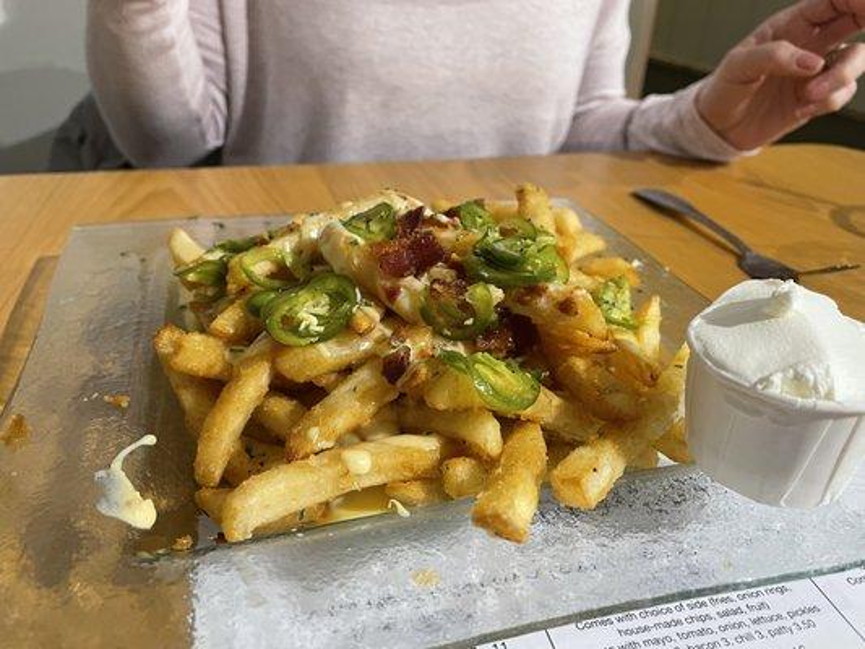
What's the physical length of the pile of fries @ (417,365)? 18.5 cm
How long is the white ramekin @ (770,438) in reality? 6.1 cm
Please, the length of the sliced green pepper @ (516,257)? 3.5 cm
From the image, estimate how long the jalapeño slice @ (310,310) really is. 3.5 cm
